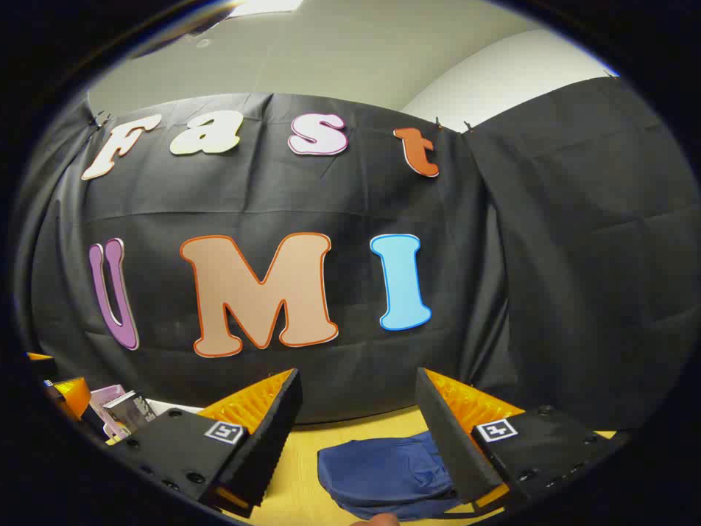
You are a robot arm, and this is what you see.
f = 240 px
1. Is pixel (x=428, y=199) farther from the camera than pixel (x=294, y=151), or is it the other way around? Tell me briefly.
For pixel (x=428, y=199) versus pixel (x=294, y=151), the deeper object is pixel (x=428, y=199).
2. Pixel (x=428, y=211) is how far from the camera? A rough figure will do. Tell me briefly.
The camera's distance to pixel (x=428, y=211) comes out to 76 centimeters.
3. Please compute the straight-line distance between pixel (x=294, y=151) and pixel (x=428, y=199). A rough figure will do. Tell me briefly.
The 3D distance between pixel (x=294, y=151) and pixel (x=428, y=199) comes to 49 centimeters.
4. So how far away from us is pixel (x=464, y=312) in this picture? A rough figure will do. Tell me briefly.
Pixel (x=464, y=312) sits 69 centimeters from the camera.
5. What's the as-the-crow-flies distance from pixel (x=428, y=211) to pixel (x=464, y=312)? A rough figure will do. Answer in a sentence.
In the real scene, pixel (x=428, y=211) and pixel (x=464, y=312) are separated by 41 centimeters, point to point.
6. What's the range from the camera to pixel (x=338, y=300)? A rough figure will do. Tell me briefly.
Pixel (x=338, y=300) is at a depth of 57 centimeters.
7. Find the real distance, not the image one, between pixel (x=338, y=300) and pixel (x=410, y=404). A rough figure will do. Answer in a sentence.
The segment joining pixel (x=338, y=300) and pixel (x=410, y=404) has a length of 46 centimeters.
